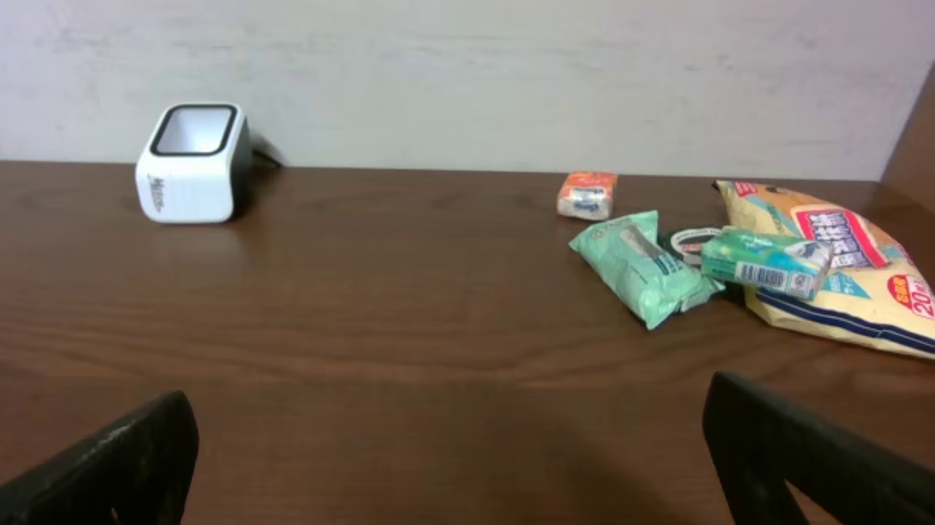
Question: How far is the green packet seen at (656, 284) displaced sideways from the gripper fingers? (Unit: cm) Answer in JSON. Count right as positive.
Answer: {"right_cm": 15.8}

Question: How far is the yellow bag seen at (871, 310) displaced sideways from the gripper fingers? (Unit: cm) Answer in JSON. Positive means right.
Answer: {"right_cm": 30.1}

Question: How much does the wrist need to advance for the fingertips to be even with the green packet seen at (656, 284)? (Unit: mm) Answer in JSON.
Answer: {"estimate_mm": 250}

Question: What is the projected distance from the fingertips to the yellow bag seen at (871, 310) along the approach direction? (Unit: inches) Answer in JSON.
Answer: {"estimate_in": 8.9}

